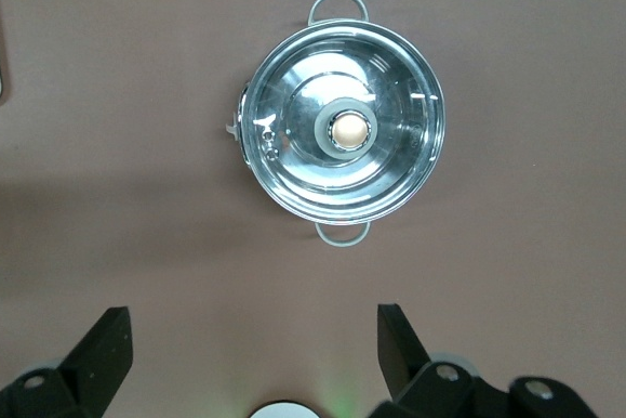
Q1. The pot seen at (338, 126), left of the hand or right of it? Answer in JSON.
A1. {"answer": "right"}

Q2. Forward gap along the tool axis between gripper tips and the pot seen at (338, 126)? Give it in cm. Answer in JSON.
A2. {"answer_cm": 29.3}

